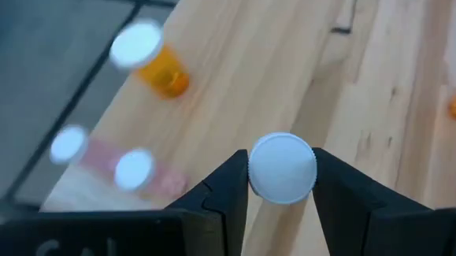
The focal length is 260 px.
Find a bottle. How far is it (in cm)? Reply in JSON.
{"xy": [281, 168], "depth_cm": 9.5}
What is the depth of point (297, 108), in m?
0.233
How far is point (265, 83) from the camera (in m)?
0.250
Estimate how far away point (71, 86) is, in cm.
176.5
